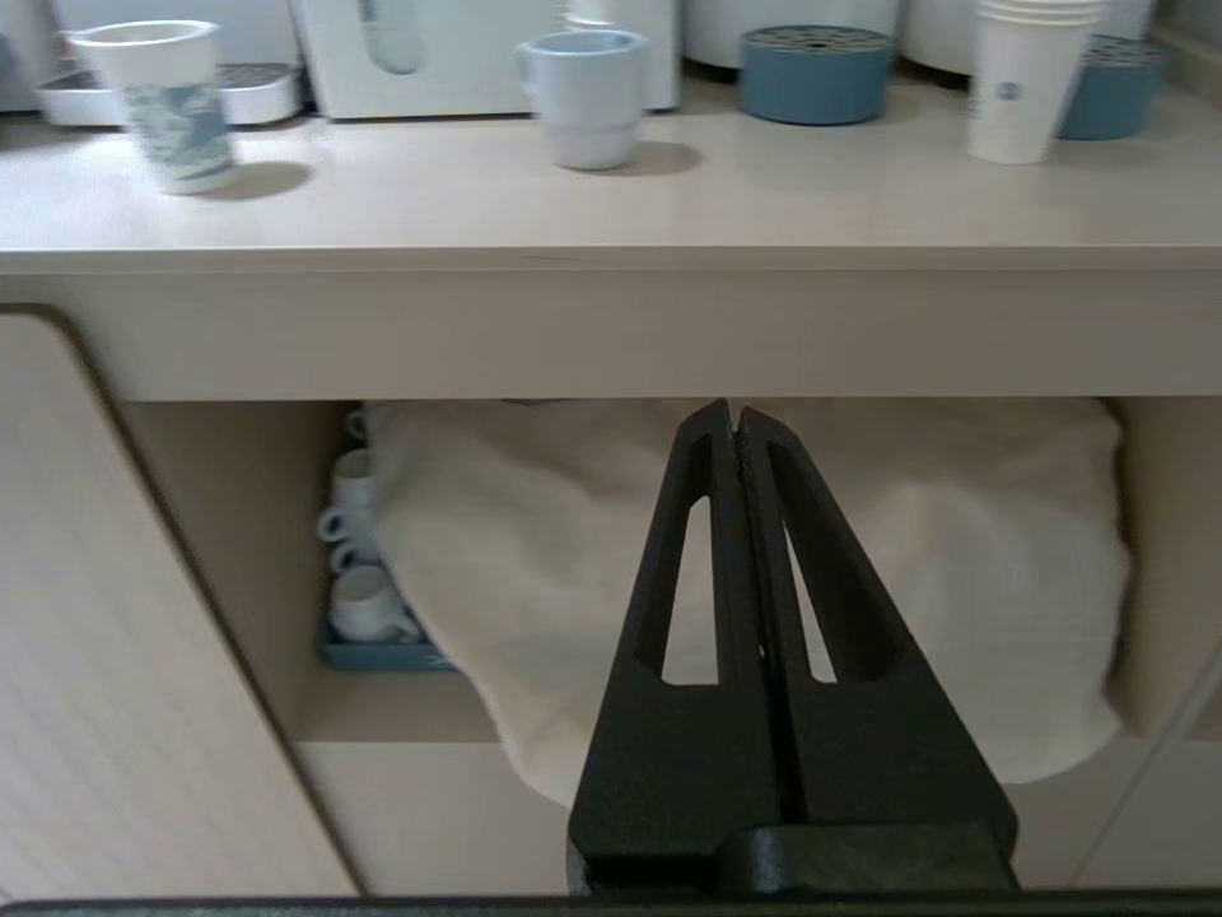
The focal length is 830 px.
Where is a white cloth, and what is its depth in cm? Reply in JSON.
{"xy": [970, 482], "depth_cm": 74.1}
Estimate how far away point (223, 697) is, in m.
0.70
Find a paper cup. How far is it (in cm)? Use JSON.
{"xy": [1032, 52], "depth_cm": 52.3}
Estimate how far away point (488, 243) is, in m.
0.47
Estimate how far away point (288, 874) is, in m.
0.90
